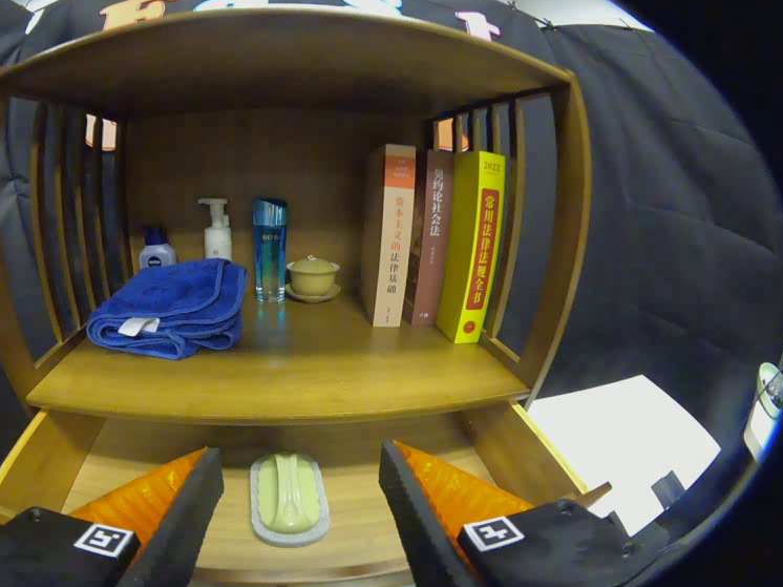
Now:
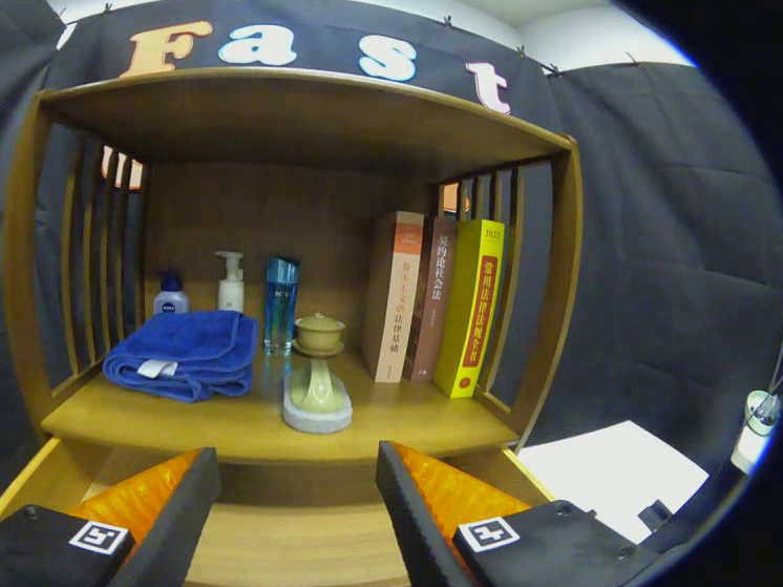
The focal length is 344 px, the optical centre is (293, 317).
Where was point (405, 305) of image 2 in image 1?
[401, 242]
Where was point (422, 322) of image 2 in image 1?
[421, 261]
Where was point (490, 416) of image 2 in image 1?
[498, 365]
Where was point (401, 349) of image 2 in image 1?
[399, 289]
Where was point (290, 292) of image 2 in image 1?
[279, 235]
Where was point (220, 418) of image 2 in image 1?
[208, 375]
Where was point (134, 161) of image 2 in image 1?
[106, 120]
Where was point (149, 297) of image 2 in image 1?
[134, 254]
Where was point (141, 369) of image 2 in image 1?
[122, 328]
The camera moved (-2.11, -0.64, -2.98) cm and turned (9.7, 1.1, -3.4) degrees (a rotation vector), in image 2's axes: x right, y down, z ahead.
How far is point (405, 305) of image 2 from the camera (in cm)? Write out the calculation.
Same point in image 1: (401, 242)
Lens distortion: too large to triangulate
Depth: about 46.0 cm
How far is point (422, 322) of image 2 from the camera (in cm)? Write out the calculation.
Same point in image 1: (421, 261)
Lens distortion: too large to triangulate
Depth: about 47.2 cm
